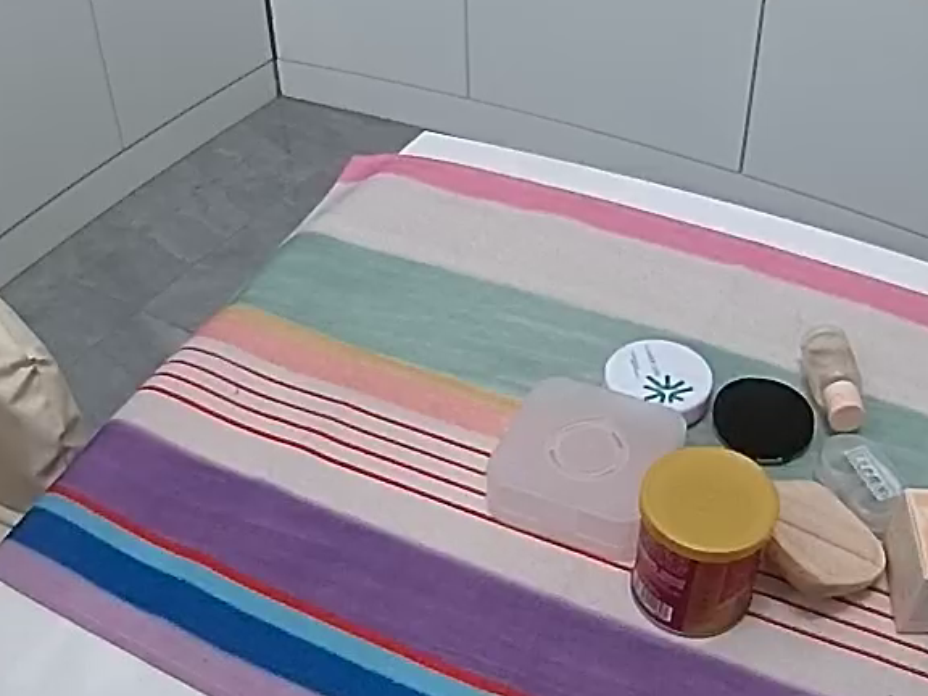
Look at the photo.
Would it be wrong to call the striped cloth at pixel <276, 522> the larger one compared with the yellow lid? no
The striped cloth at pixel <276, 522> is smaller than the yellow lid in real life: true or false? false
